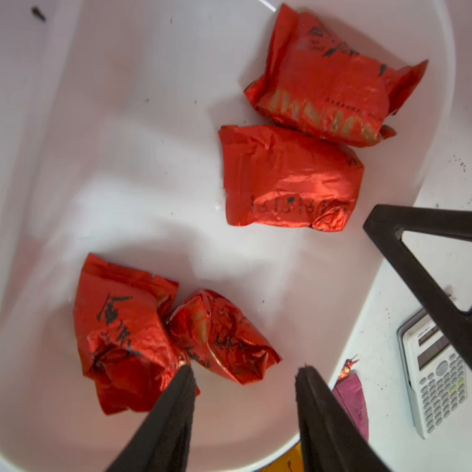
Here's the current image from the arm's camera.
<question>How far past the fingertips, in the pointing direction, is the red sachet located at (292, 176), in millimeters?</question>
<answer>Close to 79 mm.</answer>
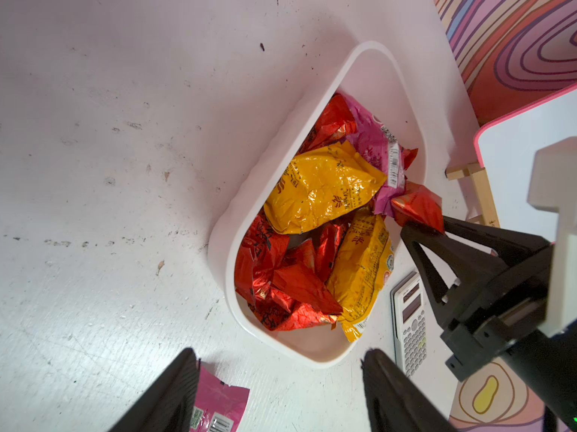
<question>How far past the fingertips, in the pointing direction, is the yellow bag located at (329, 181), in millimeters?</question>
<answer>Close to 124 mm.</answer>
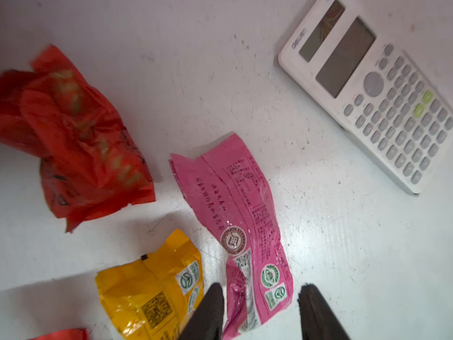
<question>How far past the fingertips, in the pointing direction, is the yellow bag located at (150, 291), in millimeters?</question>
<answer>Close to 23 mm.</answer>
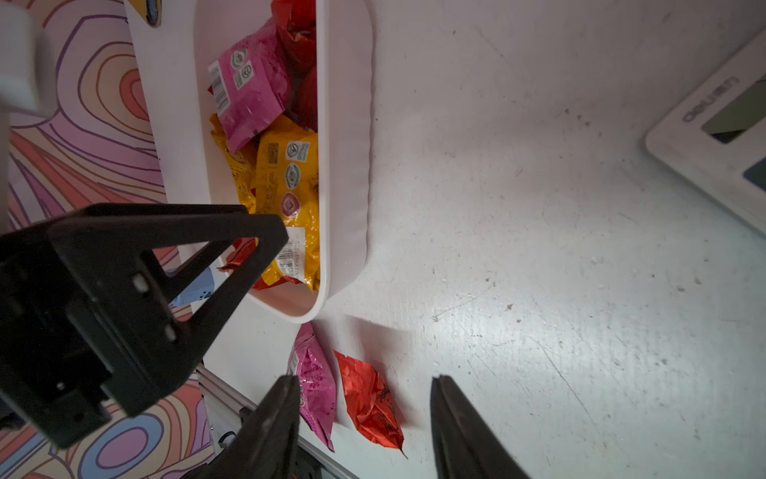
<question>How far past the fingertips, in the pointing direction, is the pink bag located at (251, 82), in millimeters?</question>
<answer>Close to 143 mm.</answer>
